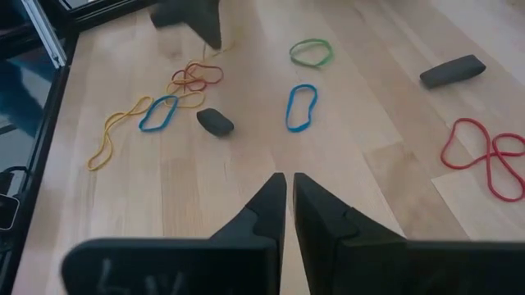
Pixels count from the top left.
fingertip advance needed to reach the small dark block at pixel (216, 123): 8.9 in
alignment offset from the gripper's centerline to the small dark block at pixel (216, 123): 2.6 in to the left; 1.3 in down
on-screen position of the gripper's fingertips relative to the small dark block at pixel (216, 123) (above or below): below
